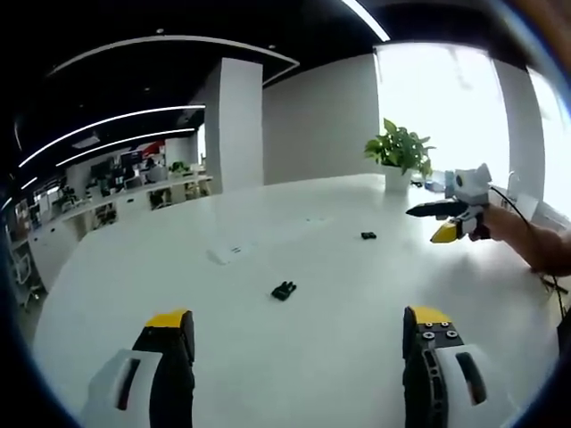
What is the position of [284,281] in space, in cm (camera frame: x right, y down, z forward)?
(-1.3, 7.5, 24.3)

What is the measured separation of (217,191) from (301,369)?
2.70 metres

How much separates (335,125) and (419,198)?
2074 mm

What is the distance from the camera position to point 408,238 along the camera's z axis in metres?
0.35

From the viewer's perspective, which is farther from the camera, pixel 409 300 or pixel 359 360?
pixel 409 300

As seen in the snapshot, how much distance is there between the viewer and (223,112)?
6.622 feet

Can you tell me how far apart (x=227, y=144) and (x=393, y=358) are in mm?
2594

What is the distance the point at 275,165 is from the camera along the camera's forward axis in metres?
3.36

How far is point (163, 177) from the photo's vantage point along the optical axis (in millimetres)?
3199

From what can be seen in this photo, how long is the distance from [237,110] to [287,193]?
2081 mm

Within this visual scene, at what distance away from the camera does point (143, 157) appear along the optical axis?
3181 mm

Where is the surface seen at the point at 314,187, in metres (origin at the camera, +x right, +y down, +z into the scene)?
(0.097, -0.176, 0.890)

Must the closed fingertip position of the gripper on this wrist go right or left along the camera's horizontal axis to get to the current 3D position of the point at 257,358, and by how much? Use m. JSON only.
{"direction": "left", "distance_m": 0.030}

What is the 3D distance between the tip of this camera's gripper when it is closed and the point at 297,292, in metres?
0.10

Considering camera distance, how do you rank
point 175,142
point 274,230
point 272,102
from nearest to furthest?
point 274,230
point 272,102
point 175,142

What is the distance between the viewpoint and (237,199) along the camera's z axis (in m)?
0.70

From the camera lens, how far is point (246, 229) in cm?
41.3

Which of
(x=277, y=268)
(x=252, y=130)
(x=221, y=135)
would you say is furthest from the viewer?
(x=252, y=130)

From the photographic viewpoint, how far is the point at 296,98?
102.69 inches

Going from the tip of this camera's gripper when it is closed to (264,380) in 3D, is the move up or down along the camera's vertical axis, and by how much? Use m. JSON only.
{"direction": "down", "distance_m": 0.074}

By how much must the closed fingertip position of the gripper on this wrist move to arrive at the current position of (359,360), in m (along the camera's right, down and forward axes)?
(0.060, 0.068, 0.001)

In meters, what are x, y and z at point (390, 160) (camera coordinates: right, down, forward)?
(0.472, -0.313, 0.807)

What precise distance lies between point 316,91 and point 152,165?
11.882 feet

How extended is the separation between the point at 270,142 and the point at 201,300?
3496mm

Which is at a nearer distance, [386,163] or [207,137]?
[386,163]

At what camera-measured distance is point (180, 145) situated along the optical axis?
17.047 ft

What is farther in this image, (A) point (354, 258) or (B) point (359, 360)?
(A) point (354, 258)
